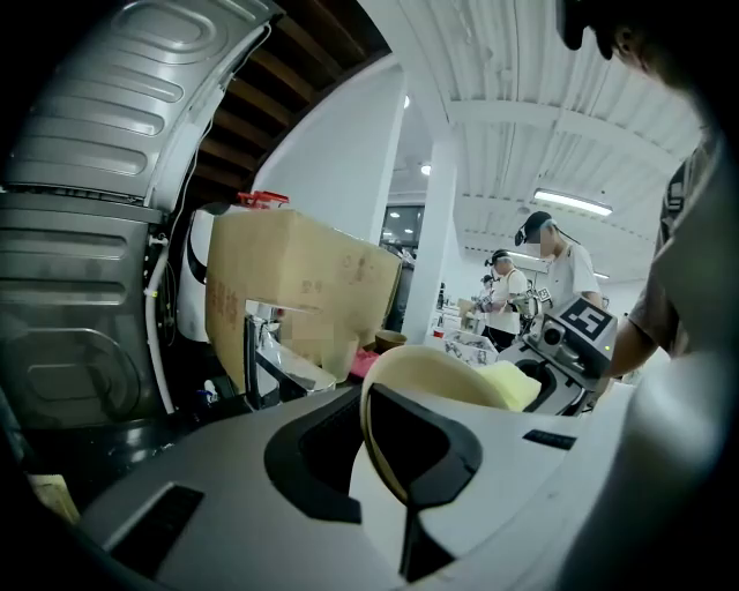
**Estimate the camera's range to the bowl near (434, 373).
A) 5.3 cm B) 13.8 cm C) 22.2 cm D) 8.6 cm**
B

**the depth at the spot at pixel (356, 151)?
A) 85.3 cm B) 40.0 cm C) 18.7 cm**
A

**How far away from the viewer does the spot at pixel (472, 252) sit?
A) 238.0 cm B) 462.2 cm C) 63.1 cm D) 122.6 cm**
B

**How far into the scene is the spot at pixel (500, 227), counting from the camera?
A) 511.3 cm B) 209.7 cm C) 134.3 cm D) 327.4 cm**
D

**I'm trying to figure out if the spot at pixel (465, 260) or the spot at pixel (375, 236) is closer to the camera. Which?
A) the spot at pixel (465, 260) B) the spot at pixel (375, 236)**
B

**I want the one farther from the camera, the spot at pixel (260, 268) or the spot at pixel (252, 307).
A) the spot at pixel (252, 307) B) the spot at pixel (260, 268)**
B

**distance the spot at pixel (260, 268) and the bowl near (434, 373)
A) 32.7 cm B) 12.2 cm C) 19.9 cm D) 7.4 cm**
A

